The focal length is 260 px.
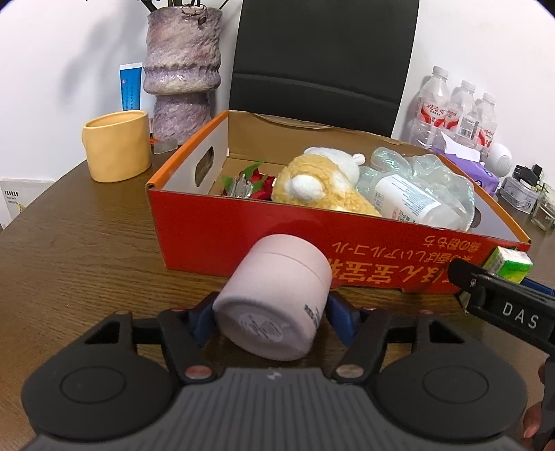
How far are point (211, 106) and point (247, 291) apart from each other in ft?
1.47

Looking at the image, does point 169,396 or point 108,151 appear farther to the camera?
point 108,151

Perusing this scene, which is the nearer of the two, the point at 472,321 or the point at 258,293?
the point at 258,293

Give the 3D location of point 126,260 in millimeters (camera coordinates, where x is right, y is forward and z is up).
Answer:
(-123, 187, -23)

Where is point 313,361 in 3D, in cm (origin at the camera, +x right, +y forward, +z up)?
(2.3, 14.3, -7.8)

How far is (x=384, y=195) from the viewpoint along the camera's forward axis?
211 millimetres

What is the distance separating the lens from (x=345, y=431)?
39 millimetres

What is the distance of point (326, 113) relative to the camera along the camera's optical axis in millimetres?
349

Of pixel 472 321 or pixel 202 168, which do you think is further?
pixel 202 168

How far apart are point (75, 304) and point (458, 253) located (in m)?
0.29

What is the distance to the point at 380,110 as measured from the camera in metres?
0.34

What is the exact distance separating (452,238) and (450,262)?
27 millimetres

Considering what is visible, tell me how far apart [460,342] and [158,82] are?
44.3cm

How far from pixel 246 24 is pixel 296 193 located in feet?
0.94

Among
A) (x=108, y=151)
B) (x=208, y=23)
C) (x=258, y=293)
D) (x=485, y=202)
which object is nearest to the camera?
(x=258, y=293)

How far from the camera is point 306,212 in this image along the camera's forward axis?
145mm

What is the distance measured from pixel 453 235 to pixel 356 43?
0.986 ft

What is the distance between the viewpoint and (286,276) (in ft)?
0.39

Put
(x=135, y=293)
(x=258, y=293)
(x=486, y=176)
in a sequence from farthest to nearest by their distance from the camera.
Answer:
(x=486, y=176), (x=135, y=293), (x=258, y=293)

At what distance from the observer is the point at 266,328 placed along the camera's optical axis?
0.12 meters

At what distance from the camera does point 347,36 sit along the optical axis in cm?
27.8

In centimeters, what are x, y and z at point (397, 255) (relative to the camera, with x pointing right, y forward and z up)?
(8.4, 16.5, -1.5)

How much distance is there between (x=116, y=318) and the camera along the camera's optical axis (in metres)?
0.08
